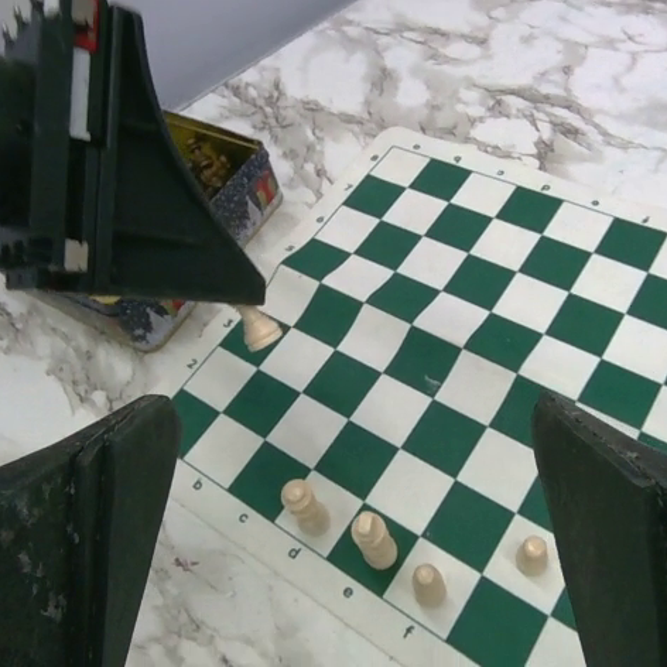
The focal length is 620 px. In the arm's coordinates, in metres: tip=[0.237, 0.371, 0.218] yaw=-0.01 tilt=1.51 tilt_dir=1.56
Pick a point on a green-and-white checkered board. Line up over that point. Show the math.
Green-and-white checkered board: pixel (476, 286)
Where the gripper would land: (416, 587)
Offset right in the image ≈ 0.048 m
Offset up in the image ≈ 0.196 m
Image right, in the arm's axes = (cos(yaw), sin(yaw)) = (cos(-0.01), sin(-0.01)) = (1.000, -0.010)
Image up, in the arm's axes = (-sin(yaw), cos(yaw)) = (0.010, 1.000)
Move = offset right × image right + offset up × image up = 0.048 × (1.000, -0.010) + 0.196 × (0.010, 1.000) = (0.050, 0.196) m
New position = tip + move = (0.237, 0.371) + (0.050, 0.196) = (0.287, 0.567) m
Distance to move = √(0.050² + 0.196²) = 0.202 m
Lined up before the move (within 0.02 m)? 0.202 ≥ 0.02, so no
